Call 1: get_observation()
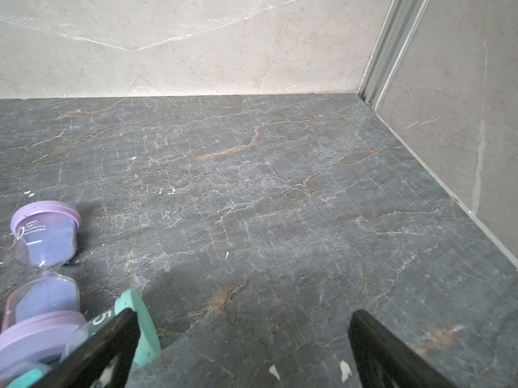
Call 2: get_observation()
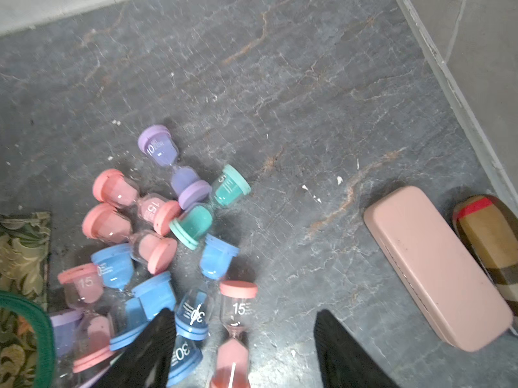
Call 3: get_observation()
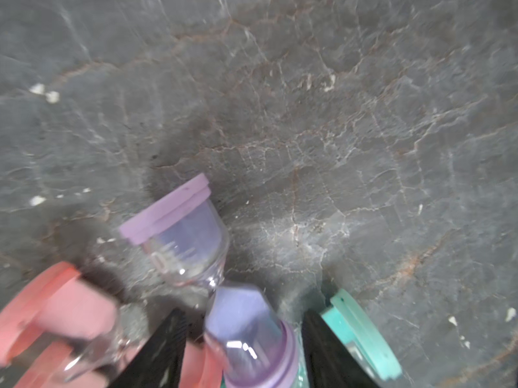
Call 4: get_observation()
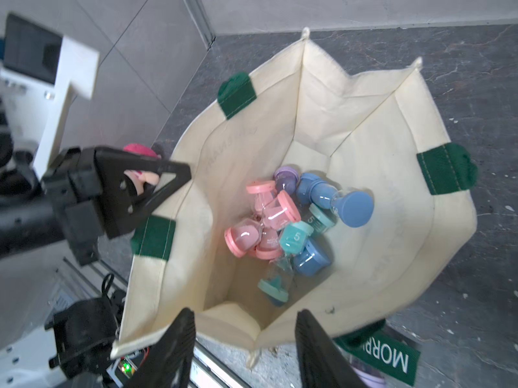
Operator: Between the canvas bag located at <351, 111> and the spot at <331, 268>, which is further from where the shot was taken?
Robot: Probably the spot at <331, 268>.
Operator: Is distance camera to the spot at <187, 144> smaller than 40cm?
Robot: Yes
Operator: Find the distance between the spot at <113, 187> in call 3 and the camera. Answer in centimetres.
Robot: Looks like 11.5cm.
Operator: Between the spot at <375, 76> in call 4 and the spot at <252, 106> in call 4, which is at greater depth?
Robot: The farther one is the spot at <252, 106> in call 4.
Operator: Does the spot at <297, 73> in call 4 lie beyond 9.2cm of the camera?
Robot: Yes
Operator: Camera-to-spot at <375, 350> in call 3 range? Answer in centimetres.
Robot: That's 10.4cm.
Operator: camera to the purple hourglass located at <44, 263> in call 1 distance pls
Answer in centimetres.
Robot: The depth is 16.9cm.
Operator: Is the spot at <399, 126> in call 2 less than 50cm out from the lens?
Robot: Yes
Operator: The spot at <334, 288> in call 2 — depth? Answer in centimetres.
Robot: Depth: 27.0cm.
